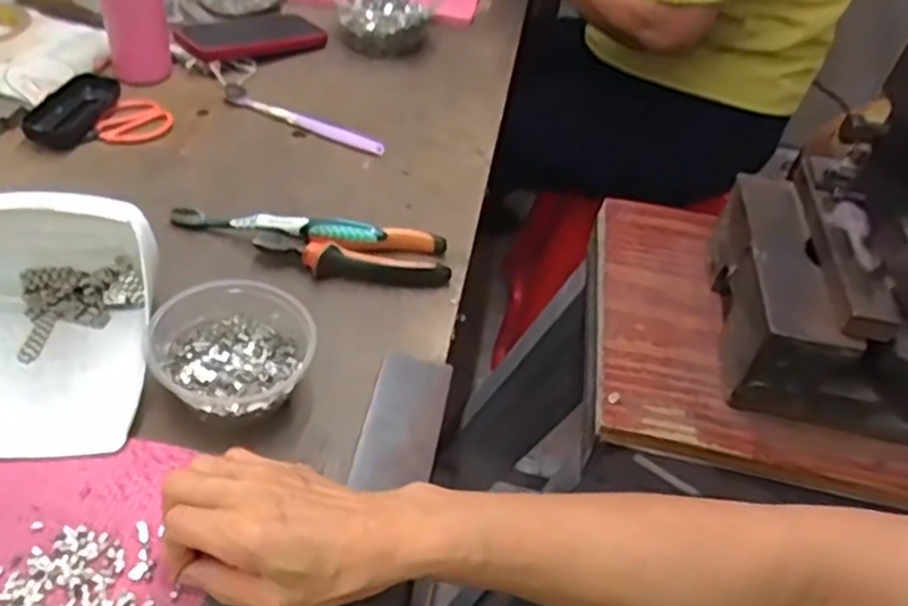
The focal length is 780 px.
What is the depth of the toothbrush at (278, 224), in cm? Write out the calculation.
Edge pixels: (170, 217), (385, 232)
True span parallel to the image plane: about 17.5 cm
Apparent span = sqrt((385 - 170)^2 + (232 - 217)^2) = 216 px
Distance from the camera = focal length * true span / apparent span = 780 * 17.5 / 216 = 63.2 cm
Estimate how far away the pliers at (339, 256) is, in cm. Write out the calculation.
Edge pixels: (258, 250), (451, 272)
True span parallel to the image plane: about 15.6 cm
Apparent span = sqrt((451 - 258)^2 + (272 - 250)^2) = 194 px
Distance from the camera = focal length * true span / apparent span = 780 * 15.6 / 194 = 62.7 cm
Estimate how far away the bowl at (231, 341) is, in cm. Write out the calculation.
Edge pixels: (146, 348), (315, 348)
True span parallel to the image plane: about 11.3 cm
Apparent span = 315 - 146 = 169 px
Distance from the camera = focal length * true span / apparent span = 780 * 11.3 / 169 = 52.2 cm
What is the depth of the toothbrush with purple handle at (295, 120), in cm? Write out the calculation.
Edge pixels: (224, 90), (383, 154)
True span parallel to the image plane: about 17.1 cm
Apparent span = sqrt((383 - 224)^2 + (154 - 90)^2) = 171 px
Distance from the camera = focal length * true span / apparent span = 780 * 17.1 / 171 = 78.0 cm
